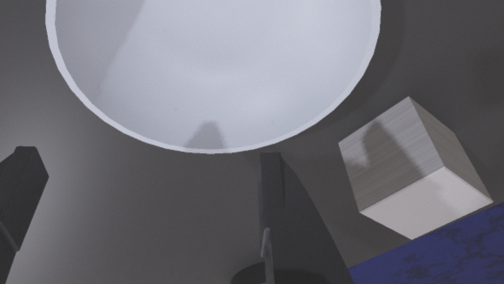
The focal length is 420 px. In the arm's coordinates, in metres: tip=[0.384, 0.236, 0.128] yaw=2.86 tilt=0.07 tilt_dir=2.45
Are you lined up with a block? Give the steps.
Block: at (411, 172)
Where the gripper would land: (166, 17)
Offset right in the image ~ 0.109 m
Offset up in the image ~ -0.061 m
Image right, in the arm's axes = (cos(yaw), sin(yaw)) = (cos(2.86), sin(2.86)) = (-0.961, 0.278)
Image up, in the arm's axes = (-sin(yaw), cos(yaw)) = (-0.278, -0.961)
Move = offset right * image right + offset up * image up = 0.109 * (-0.961, 0.278) + (-0.061) * (-0.278, -0.961) = (-0.088, 0.089) m
Target = tip + move = (0.384, 0.236) + (-0.088, 0.089) = (0.296, 0.325) m
Length of the move = sqrt((-0.088)**2 + 0.089**2) = 0.125 m
Lined up (within 0.02 m)? 0.125 >= 0.02, so no
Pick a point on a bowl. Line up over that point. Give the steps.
Bowl: at (213, 18)
Where the gripper would land: (166, 17)
Offset right in the image ~ 0.019 m
Offset up in the image ~ -0.001 m
Image right, in the arm's axes = (cos(yaw), sin(yaw)) = (cos(2.86), sin(2.86)) = (-0.961, 0.278)
Image up, in the arm's axes = (-sin(yaw), cos(yaw)) = (-0.278, -0.961)
Move = offset right * image right + offset up * image up = 0.019 * (-0.961, 0.278) + (-0.001) * (-0.278, -0.961) = (-0.018, 0.006) m
Target = tip + move = (0.384, 0.236) + (-0.018, 0.006) = (0.366, 0.242) m
Length of the move = sqrt((-0.018)**2 + 0.006**2) = 0.019 m
Lined up before the move (within 0.02 m)? 0.019 < 0.02, so yes
